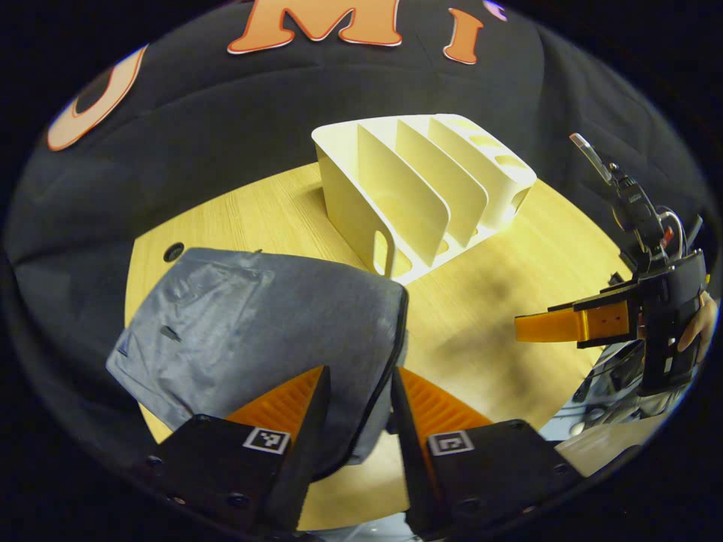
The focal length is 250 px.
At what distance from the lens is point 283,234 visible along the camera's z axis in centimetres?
44.7

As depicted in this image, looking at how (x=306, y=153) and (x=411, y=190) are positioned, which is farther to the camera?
(x=306, y=153)

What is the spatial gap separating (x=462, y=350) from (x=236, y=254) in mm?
375

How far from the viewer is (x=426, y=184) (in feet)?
0.955

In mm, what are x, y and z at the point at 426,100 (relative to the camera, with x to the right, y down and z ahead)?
(184, -550, 497)

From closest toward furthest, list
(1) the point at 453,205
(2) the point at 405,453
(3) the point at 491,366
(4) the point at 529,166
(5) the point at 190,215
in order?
(2) the point at 405,453, (3) the point at 491,366, (1) the point at 453,205, (5) the point at 190,215, (4) the point at 529,166

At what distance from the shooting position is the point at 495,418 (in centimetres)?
24.8

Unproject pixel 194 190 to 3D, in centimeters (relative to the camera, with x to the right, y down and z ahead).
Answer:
(-40.1, -22.3, 44.7)

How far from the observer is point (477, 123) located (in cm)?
56.2

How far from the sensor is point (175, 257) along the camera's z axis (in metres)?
0.416

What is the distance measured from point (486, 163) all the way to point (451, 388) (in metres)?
0.435

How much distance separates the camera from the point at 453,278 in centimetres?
38.3

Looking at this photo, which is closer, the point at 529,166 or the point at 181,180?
the point at 181,180

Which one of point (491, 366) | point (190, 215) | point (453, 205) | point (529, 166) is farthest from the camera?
point (529, 166)

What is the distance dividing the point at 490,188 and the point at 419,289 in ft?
0.883

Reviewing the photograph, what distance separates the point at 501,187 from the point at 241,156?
55.5cm

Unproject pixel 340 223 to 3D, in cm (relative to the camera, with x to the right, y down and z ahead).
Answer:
(-3.8, -9.5, 41.9)

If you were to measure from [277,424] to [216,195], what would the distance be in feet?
2.015

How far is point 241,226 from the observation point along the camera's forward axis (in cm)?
46.2

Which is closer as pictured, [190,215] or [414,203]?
[414,203]

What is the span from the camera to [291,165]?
55.4 cm

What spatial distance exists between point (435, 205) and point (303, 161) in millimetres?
427

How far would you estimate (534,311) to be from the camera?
1.129ft
